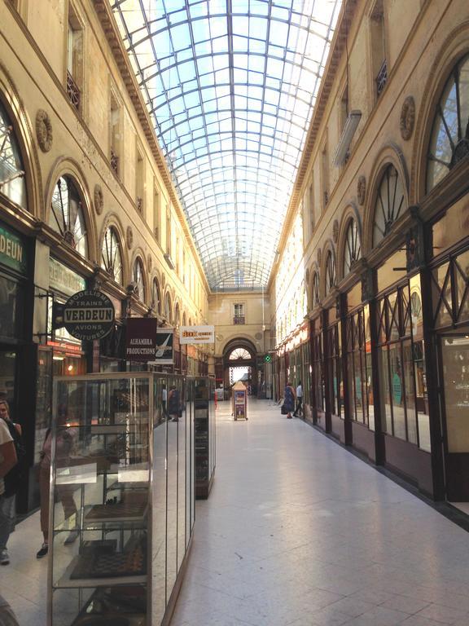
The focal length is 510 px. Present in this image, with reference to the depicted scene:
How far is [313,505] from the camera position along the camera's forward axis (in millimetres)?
7102

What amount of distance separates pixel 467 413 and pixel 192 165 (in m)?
23.8

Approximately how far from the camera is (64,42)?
9805mm

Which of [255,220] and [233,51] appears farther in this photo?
[255,220]

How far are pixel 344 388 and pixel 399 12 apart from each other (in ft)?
28.1

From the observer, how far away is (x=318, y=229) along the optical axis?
17953 mm

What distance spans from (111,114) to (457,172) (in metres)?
11.2

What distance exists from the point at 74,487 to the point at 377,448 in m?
7.87

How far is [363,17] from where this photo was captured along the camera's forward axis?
11164 mm

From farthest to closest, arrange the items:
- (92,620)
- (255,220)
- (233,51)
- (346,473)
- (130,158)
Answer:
(255,220) > (233,51) > (130,158) > (346,473) > (92,620)

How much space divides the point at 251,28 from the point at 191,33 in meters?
2.10

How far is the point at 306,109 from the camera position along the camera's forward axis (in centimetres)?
2039

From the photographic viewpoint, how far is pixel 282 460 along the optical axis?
1105 centimetres

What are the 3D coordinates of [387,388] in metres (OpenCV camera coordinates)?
(2.99, 1.47, 9.95)

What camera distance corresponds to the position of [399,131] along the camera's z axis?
8.75 metres

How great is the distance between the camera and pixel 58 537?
132 inches

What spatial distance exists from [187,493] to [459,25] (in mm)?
6469

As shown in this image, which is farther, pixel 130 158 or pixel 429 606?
pixel 130 158

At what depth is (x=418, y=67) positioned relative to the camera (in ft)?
25.7

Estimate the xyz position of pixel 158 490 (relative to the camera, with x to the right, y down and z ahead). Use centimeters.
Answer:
(-53, 123, 353)

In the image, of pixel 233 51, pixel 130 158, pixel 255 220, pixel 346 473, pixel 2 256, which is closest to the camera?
pixel 2 256

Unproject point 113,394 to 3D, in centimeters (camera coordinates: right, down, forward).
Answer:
(-83, 56, 349)

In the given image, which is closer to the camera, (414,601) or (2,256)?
(414,601)
